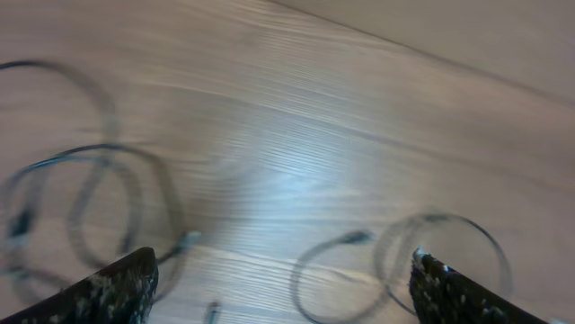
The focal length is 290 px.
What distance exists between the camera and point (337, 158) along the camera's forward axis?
455 mm

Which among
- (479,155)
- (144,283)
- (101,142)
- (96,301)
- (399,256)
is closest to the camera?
(96,301)

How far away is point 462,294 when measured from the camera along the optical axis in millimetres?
69

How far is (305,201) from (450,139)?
280 millimetres

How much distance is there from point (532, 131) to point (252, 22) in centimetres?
54.6

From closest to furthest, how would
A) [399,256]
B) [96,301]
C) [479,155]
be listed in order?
[96,301]
[399,256]
[479,155]

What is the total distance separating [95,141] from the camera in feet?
1.268

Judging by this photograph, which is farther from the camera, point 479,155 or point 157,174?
point 479,155

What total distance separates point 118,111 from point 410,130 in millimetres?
446

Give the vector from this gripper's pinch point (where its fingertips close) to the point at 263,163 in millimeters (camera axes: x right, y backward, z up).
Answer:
(-35, -335, 33)

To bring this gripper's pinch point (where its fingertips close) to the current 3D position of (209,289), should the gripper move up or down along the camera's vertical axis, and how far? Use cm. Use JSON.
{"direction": "down", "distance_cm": 14.0}

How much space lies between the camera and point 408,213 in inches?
18.56

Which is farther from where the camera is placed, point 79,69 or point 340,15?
point 340,15

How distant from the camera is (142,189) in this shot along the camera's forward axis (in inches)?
15.48

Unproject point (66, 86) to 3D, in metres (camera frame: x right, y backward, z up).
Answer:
(-0.297, -0.385, 0.101)

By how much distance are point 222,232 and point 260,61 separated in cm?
25.9

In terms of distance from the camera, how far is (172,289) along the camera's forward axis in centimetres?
38.9

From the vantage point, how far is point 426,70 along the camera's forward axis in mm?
506

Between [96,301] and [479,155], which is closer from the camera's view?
[96,301]

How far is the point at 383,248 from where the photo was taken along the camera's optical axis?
457 millimetres

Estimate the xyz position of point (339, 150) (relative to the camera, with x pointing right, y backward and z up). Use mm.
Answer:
(79, -457, 19)

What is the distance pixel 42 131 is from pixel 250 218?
0.963 ft

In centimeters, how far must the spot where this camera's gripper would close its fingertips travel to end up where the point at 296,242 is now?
34.5

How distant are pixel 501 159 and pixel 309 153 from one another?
36.1 cm

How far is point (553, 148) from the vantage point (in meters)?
0.548

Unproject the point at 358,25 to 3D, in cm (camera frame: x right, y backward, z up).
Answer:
(11.5, -47.9, 22.6)

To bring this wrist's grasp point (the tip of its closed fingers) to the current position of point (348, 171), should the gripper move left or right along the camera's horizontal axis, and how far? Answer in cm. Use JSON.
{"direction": "right", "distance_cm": 9.4}
